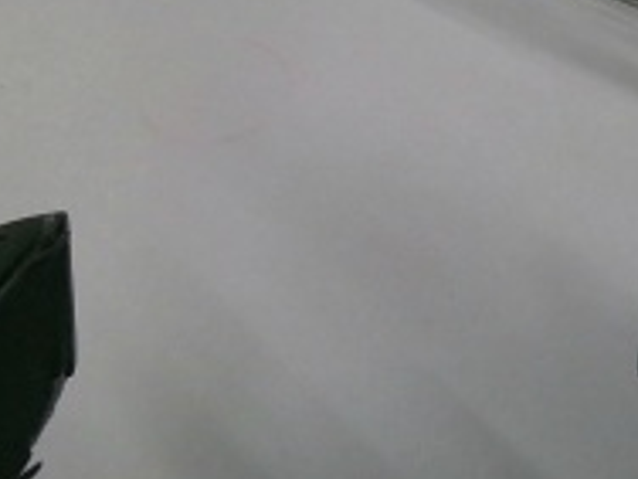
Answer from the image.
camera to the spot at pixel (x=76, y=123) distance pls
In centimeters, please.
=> 18.3 centimeters.
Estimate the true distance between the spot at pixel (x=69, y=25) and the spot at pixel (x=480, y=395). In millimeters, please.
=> 154 millimeters.
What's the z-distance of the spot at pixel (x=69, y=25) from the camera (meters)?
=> 0.208 meters.
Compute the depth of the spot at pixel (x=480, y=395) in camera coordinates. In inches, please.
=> 5.2 inches.
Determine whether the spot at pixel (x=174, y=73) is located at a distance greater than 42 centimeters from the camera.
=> No.
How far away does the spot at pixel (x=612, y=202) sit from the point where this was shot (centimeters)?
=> 15.4 centimeters.
